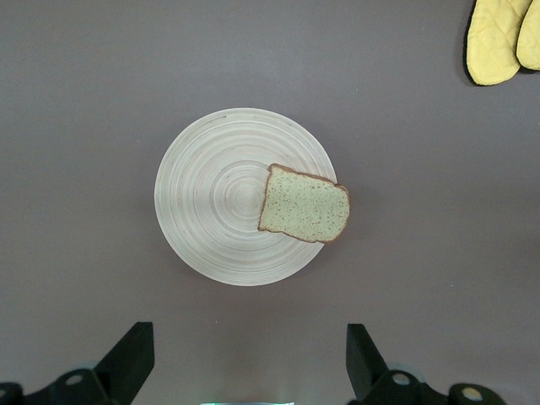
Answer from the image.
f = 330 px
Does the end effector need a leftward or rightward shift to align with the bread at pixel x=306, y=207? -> Right
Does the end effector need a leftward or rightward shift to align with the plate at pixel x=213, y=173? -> Left
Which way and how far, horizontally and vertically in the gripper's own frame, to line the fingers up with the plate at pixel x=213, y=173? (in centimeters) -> Left by 9.0 cm; up by 8.3 cm
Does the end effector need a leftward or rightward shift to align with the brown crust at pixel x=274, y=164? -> Right
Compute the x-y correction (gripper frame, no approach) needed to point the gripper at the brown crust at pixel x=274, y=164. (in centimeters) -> Right by 1.3 cm; up by 9.6 cm
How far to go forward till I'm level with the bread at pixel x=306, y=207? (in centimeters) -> 37.2 cm
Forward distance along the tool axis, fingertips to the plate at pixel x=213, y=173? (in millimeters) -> 392 mm
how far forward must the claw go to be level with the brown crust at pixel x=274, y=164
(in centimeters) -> 37.9 cm
